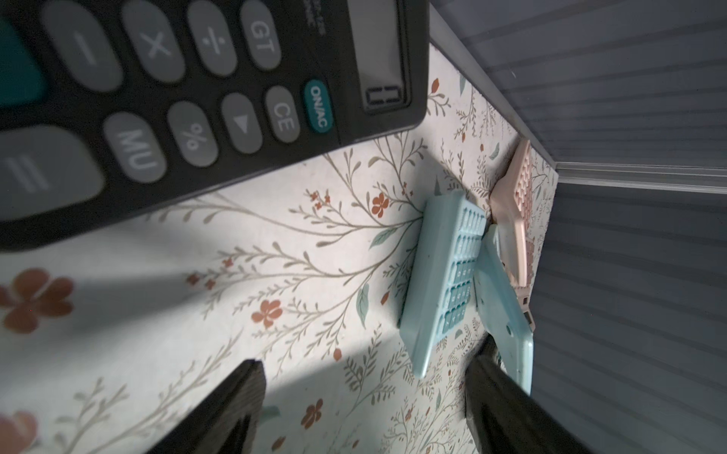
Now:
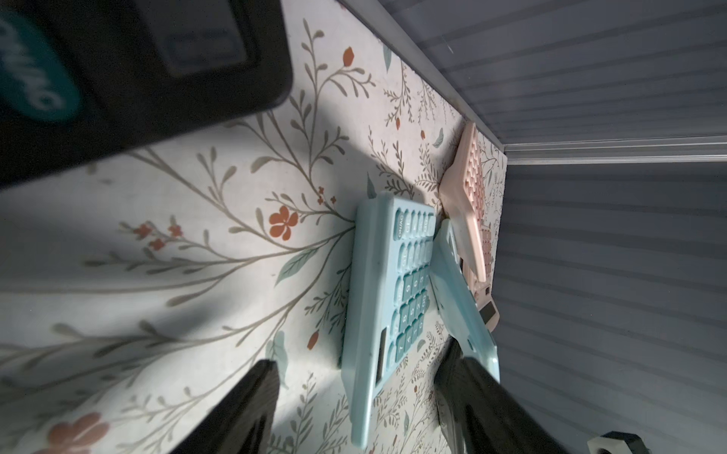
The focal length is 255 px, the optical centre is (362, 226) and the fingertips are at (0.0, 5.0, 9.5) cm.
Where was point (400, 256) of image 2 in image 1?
[457, 245]
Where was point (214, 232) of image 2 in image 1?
[344, 204]
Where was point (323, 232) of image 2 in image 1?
[402, 216]
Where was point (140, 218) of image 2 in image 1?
[314, 188]
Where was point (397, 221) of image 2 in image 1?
[459, 214]
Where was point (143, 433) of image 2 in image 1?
[294, 323]
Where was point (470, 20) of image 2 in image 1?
[535, 53]
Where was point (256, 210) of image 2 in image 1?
[366, 193]
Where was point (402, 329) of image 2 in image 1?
[450, 308]
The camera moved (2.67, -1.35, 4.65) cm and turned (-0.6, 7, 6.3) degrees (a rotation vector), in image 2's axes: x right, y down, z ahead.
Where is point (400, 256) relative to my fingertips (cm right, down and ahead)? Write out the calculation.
Match in image 1: (457, 245)
Lens distortion: small
Without the rotation = (457, 245) rotated by (0.6, -7, -6.3) degrees = (424, 233)
Disparity in x = 424 − 400 = 24 px
Pixels from centre = 424 − 362 = 62 px
Depth = (focal length × move right − pixels from centre × move ahead) / disparity = (255 × 2.67 − 62 × 4.65) / 24 = (680.85 − 288.3) / 24 = 392.55 / 24 = 16.4 cm
Right of the camera = (x − centre x) × depth / focal length = (400 − 362) × 16.4 / 255 = 2.4 cm
Down from the camera = (y − centre y) × depth / focal length = (256 − 226) × 16.4 / 255 = 1.9 cm
Offset = (right, down, depth) − fingertips = (2.4, 1.9, 16.4) − (0.0, 5.0, 9.5) = (2.4, -3.1, 6.9) cm
Would the fingertips close on that exact spot? no
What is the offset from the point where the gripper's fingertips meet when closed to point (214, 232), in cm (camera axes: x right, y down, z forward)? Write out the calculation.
Match in image 1: (344, 204)
Lens distortion: small
Without the rotation = (344, 204) rotated by (0.6, -7, -6.3) degrees = (310, 205)
Disparity in x = 310 − 214 = 96 px
Pixels from centre = 310 − 362 = -52 px
Depth = (focal length × move right − pixels from centre × move ahead) / disparity = (255 × 2.67 − (-52) × 4.65) / 96 = (680.85 − (-241.8)) / 96 = 922.65 / 96 = 9.6 cm
Right of the camera = (x − centre x) × depth / focal length = (214 − 362) × 9.6 / 255 = -5.6 cm
Down from the camera = (y − centre y) × depth / focal length = (232 − 226) × 9.6 / 255 = 0.2 cm
Offset = (right, down, depth) − fingertips = (-5.6, 0.2, 9.6) − (0.0, 5.0, 9.5) = (-5.6, -4.8, 0.1) cm
Would the fingertips close on that exact spot? no
